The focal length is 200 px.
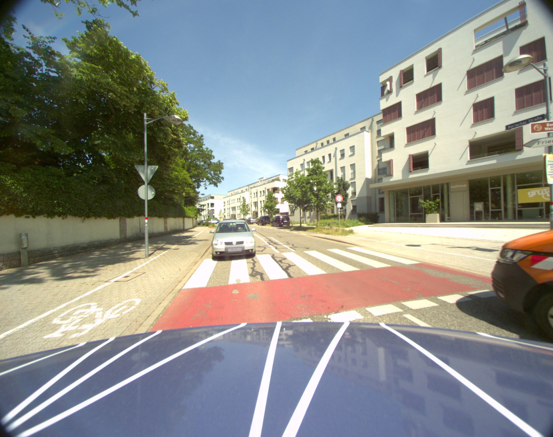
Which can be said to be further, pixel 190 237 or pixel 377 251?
pixel 190 237

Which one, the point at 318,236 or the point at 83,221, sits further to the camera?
the point at 318,236

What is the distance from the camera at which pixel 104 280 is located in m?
5.73

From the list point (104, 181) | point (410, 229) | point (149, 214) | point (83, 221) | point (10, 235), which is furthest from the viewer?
point (410, 229)

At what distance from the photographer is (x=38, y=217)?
7.22 m

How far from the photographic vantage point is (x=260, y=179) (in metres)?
65.1

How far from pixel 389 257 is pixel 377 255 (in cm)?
45

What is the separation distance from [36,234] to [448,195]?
26.0m

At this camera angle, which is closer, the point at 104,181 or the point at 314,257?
the point at 314,257

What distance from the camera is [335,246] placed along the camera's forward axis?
33.2 feet

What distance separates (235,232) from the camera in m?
8.92

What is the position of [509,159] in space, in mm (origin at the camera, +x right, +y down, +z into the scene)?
(17100, -4281, 14456)

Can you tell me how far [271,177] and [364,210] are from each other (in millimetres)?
35055

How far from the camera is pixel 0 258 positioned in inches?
246

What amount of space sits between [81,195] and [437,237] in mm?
18332

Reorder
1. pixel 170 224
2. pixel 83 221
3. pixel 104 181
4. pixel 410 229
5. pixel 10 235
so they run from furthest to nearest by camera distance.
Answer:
pixel 170 224 > pixel 410 229 > pixel 104 181 > pixel 83 221 > pixel 10 235

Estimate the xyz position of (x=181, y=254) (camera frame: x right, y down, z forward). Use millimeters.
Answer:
(-4283, 1636, 9074)

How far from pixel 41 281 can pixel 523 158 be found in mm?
26142

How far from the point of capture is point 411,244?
381 inches

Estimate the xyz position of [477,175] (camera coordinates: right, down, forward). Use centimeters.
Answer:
(1596, -343, 1567)

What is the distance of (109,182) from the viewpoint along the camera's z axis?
32.9ft

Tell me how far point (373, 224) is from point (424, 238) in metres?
12.2

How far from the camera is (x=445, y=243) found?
9.46 meters
